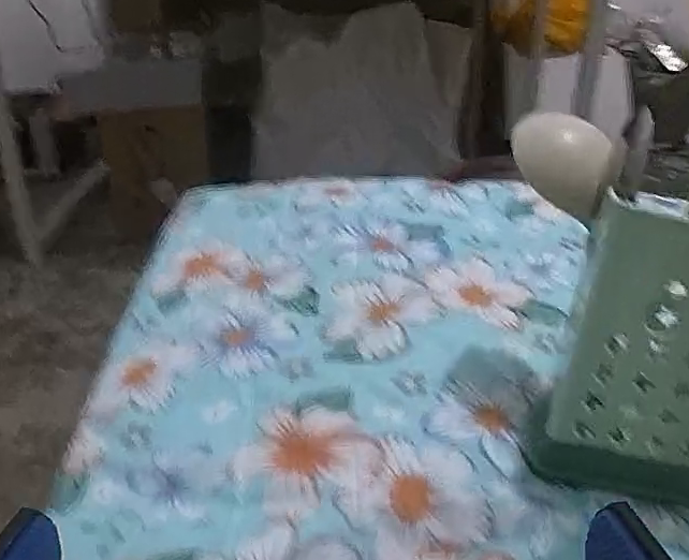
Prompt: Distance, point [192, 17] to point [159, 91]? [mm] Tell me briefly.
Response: Taking depth into account, point [192, 17] and point [159, 91] are 788 mm apart.

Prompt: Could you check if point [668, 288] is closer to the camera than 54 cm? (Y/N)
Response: Y

